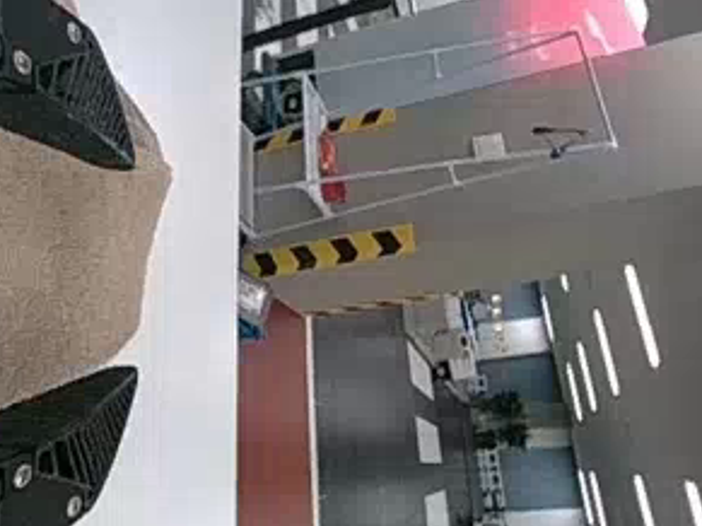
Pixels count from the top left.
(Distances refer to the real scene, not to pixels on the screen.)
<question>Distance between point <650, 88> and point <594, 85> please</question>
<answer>1.0 ft.</answer>
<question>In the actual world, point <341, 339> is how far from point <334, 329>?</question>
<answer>0.6 ft.</answer>
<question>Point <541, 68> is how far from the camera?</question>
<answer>7.6 ft.</answer>
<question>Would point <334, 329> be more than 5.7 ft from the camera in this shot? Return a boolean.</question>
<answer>True</answer>
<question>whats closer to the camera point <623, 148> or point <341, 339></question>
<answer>Point <623, 148>.</answer>
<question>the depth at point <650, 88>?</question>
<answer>6.9 ft.</answer>
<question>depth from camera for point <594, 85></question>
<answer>6.5 ft.</answer>
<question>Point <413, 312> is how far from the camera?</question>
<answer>22.5 ft.</answer>
